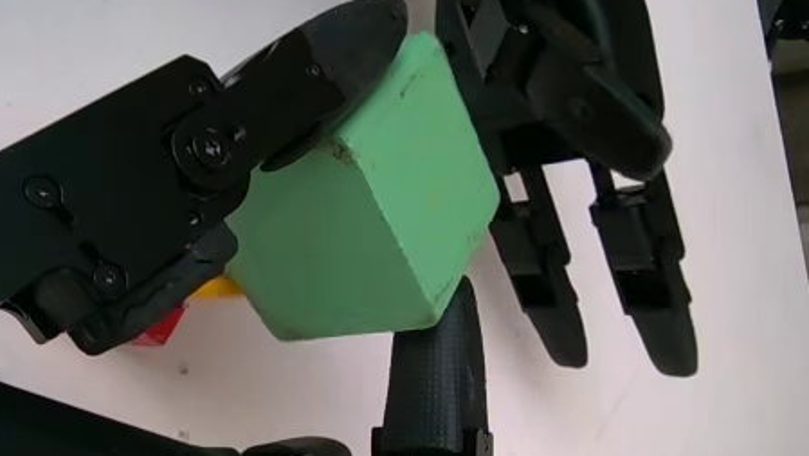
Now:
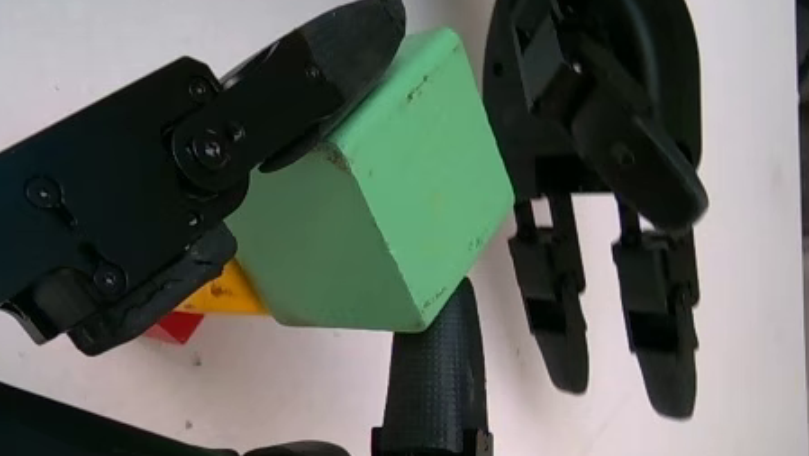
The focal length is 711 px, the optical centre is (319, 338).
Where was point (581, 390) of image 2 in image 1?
[581, 363]
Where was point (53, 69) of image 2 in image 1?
[3, 87]
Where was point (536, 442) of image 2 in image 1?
[546, 425]
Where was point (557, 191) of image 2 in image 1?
[528, 164]
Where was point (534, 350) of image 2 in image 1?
[531, 331]
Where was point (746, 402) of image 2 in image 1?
[759, 367]
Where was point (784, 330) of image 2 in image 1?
[788, 291]
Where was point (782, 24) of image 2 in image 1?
out of view
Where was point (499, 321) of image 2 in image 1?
[492, 304]
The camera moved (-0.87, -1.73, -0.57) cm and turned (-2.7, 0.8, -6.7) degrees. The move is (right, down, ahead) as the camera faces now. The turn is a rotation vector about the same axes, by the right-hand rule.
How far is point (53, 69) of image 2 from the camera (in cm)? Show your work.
Same point in image 1: (3, 87)
Lens distortion: small
With the camera's turn undone = (3, 87) rotated by (2.7, -0.8, 6.7) degrees = (19, 10)
Parallax in y = 10 - 69 = -59 px
Pixels from centre = 10 - 338 = -328 px
Depth = (focal length * move down - pixels from centre * move ahead) / parallax = (711 * (-1.73) - (-328) * (-0.57)) / (-59) = (-1230.03 - 186.96) / (-59) = -1416.99 / (-59) = 24.0 cm
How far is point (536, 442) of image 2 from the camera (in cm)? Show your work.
Same point in image 1: (546, 425)
Lens distortion: small
With the camera's turn undone = (546, 425) rotated by (2.7, -0.8, 6.7) degrees = (524, 416)
Parallax in y = 416 - 442 = -26 px
Pixels from centre = 416 - 338 = 78 px
Depth = (focal length * move down - pixels from centre * move ahead) / parallax = (711 * (-1.73) - 78 * (-0.57)) / (-26) = (-1230.03 - (-44.46)) / (-26) = -1185.57 / (-26) = 45.6 cm
